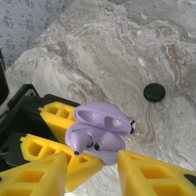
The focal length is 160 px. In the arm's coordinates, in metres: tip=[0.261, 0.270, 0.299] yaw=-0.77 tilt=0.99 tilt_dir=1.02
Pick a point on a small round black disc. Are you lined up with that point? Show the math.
Small round black disc: pixel (154, 92)
Going straight down, the gripper lands at: (106, 165)
Offset right in the image ≈ 0.071 m
Offset up in the image ≈ 0.179 m
Image right, in the arm's axes = (cos(yaw), sin(yaw)) = (cos(-0.77), sin(-0.77)) = (0.718, -0.696)
Image up, in the arm's axes = (-sin(yaw), cos(yaw)) = (0.696, 0.718)
Move = offset right × image right + offset up × image up = 0.071 × (0.718, -0.696) + 0.179 × (0.696, 0.718) = (0.176, 0.079) m
New position = tip + move = (0.261, 0.270) + (0.176, 0.079) = (0.437, 0.349) m
Length of the move = √(0.176² + 0.079²) = 0.193 m
Lined up (within 0.02 m)? 0.193 ≥ 0.02, so no
